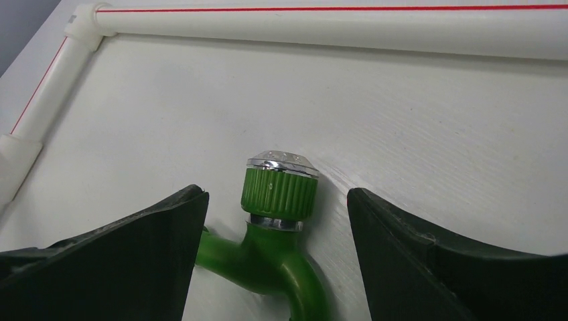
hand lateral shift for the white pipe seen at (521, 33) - 0.11 m right
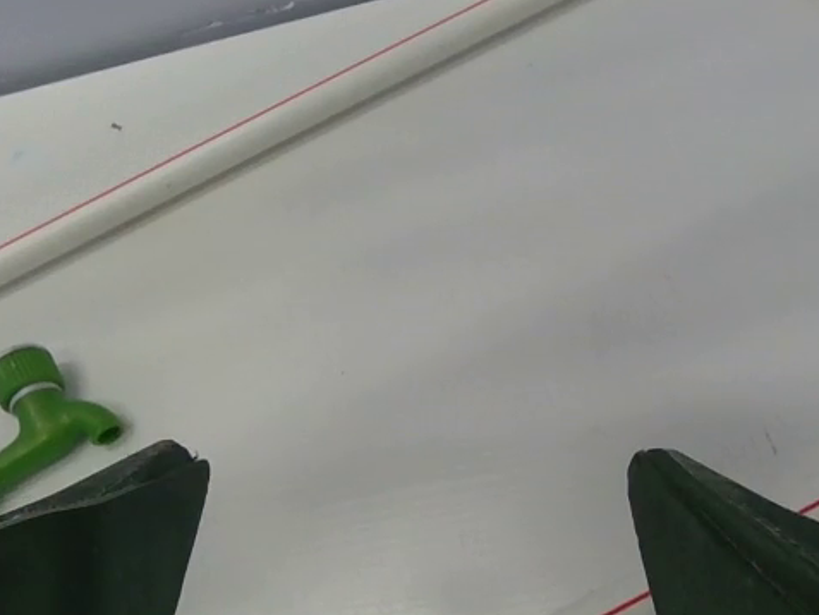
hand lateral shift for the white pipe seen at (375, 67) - 0.03 m left
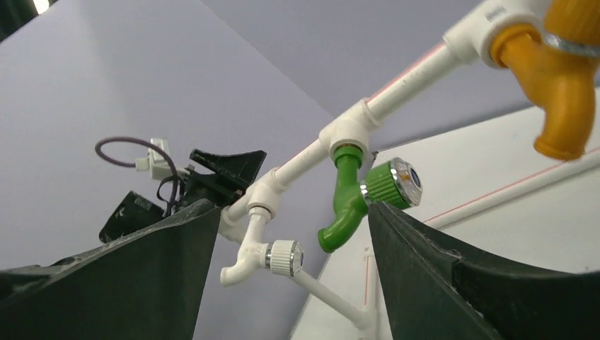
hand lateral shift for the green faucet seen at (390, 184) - 0.07 m right
